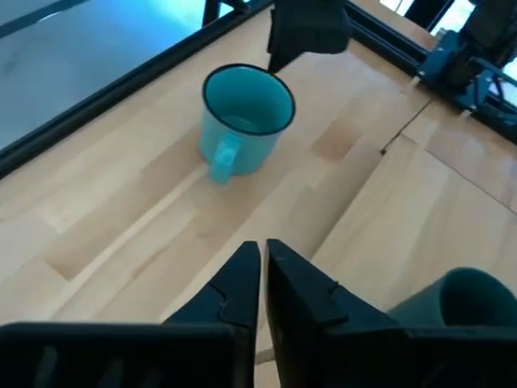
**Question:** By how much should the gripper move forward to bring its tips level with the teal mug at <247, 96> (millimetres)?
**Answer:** 391 mm.

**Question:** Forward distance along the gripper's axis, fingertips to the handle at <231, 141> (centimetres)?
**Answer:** Around 29.0 cm forward.

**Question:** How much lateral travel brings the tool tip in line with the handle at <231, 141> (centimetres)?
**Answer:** 1.1 cm left or so.

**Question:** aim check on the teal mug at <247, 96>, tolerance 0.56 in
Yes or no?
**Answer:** no

